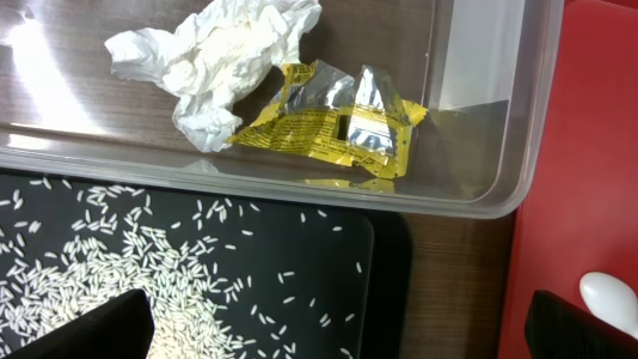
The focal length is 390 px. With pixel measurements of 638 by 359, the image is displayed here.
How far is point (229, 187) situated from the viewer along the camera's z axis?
136 millimetres

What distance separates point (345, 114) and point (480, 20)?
86 mm

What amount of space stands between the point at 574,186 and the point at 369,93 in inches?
7.16

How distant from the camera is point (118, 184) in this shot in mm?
218

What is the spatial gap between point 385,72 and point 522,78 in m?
0.095

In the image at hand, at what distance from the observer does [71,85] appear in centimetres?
21.5

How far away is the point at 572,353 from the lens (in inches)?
2.93

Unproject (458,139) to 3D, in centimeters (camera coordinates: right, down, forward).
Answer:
(7.4, -2.1, 20.2)

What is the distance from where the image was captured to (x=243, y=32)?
189 millimetres

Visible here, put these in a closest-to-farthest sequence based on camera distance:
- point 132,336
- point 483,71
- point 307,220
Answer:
point 132,336
point 483,71
point 307,220

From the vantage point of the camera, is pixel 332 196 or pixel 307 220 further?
pixel 307 220

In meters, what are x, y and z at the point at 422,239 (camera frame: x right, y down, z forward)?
(0.067, 0.039, 0.247)

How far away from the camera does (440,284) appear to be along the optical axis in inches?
9.85

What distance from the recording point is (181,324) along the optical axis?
0.225 metres

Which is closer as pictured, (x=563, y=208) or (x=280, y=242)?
(x=280, y=242)

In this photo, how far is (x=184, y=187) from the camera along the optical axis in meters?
0.136

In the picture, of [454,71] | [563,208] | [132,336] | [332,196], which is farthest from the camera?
[563,208]

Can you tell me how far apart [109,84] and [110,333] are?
0.175 m

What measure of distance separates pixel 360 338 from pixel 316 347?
0.028m

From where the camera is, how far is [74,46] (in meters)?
0.215

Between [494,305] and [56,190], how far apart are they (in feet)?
0.896

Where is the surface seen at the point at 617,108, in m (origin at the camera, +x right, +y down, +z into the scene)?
(0.215, -0.051, 0.264)
